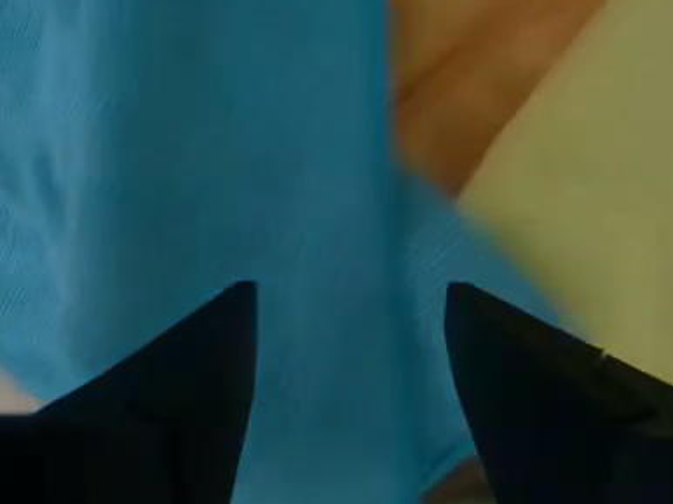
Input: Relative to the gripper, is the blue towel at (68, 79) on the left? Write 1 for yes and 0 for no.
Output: 1
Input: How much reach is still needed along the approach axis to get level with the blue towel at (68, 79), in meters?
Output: Still 0.082 meters.
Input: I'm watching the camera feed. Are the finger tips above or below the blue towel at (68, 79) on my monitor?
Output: The finger tips appear below the blue towel at (68, 79) in the picture.
